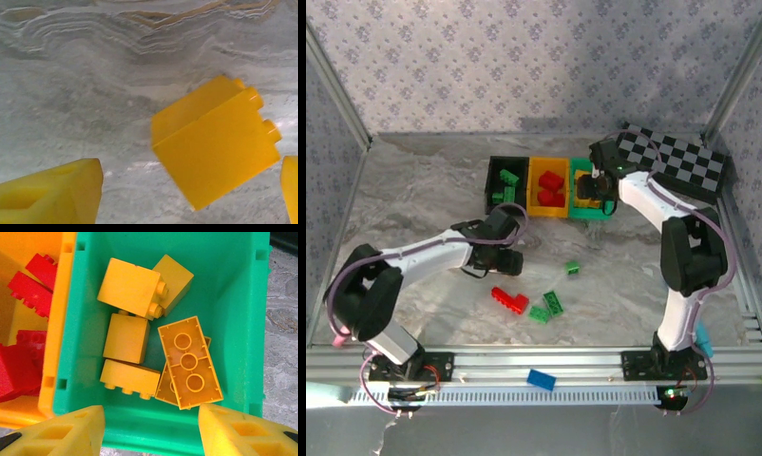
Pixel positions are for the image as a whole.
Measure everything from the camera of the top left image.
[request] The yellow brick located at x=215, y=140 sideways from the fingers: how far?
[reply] Right 0.9 centimetres
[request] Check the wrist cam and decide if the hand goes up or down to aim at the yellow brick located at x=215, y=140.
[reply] Up
